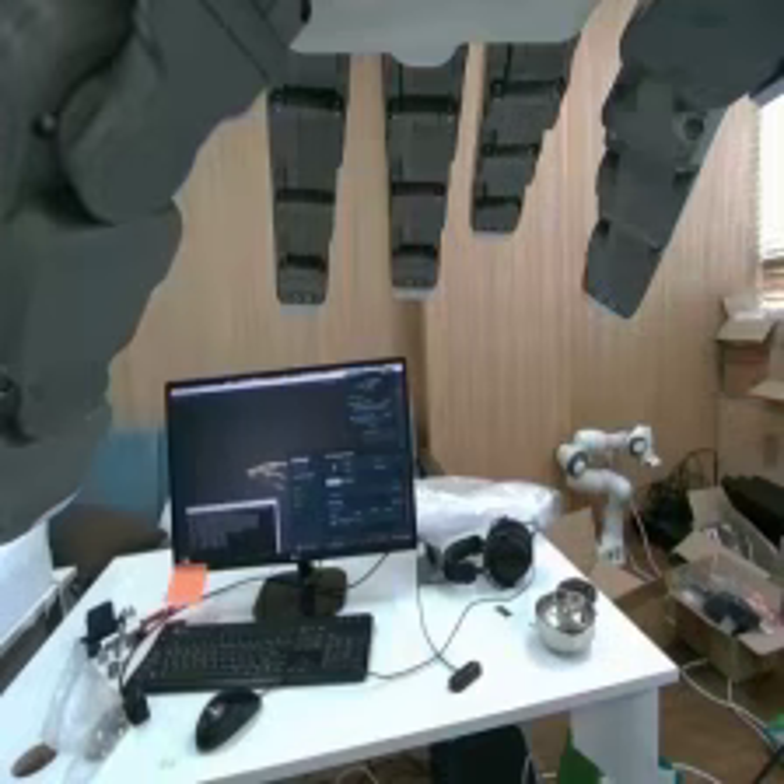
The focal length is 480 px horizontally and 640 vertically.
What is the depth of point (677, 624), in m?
2.059
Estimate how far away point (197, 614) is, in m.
1.059
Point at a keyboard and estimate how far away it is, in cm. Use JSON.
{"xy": [257, 652], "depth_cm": 90.6}
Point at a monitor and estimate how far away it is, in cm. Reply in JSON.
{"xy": [292, 470], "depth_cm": 106.0}
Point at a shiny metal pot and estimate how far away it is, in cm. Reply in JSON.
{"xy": [565, 617], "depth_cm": 87.7}
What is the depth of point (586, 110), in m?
2.717
